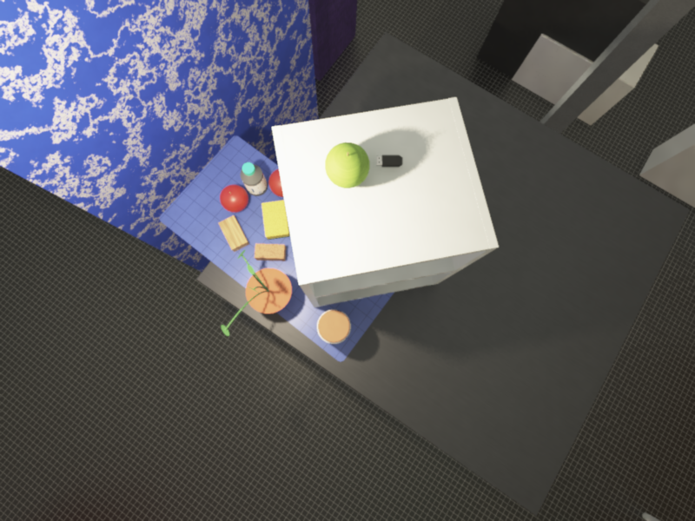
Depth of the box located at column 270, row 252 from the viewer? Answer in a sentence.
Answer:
Looking through the camera, the box located at column 270, row 252 is about 104.5 cm away.
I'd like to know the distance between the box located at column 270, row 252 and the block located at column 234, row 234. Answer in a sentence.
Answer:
The real-world distance between the box located at column 270, row 252 and the block located at column 234, row 234 is approximately 11.4 cm.
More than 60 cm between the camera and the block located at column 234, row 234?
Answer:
Yes.
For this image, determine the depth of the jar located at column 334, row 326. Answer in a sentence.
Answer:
Seen from the camera, the jar located at column 334, row 326 lies at a depth of 90.0 cm.
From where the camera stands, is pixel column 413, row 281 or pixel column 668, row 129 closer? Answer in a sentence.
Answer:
In the depth comparison of pixel column 413, row 281 and pixel column 668, row 129, the closer one is pixel column 413, row 281.
